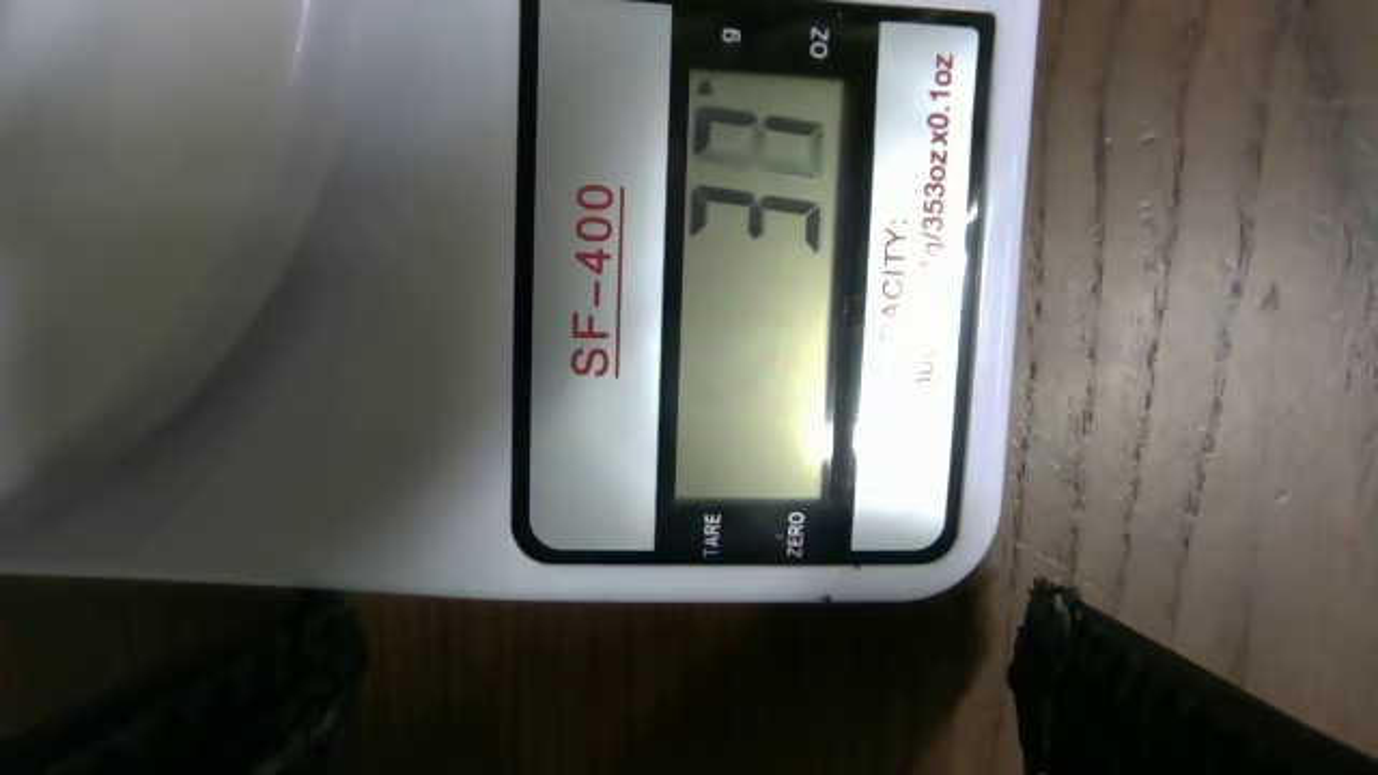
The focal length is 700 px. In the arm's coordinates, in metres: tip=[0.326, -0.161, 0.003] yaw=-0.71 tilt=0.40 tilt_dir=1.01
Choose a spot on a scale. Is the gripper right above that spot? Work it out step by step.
Scale: pixel (388, 280)
Where the gripper would land: (691, 605)
Offset right in the picture ~ -0.036 m
Offset up in the picture ~ 0.047 m
Picture right, in the arm's axes = (cos(yaw), sin(yaw)) = (cos(-0.71), sin(-0.71)) = (0.758, -0.652)
Picture up, in the arm's axes = (-sin(yaw), cos(yaw)) = (0.652, 0.758)
Move = offset right * picture right + offset up * picture up = -0.036 * (0.758, -0.652) + 0.047 * (0.652, 0.758) = (0.003, 0.059) m
New position = tip + move = (0.326, -0.161) + (0.003, 0.059) = (0.329, -0.102) m
Length of the move = sqrt(0.003**2 + 0.059**2) = 0.059 m
Lined up (within 0.02 m)? 0.059 >= 0.02, so no
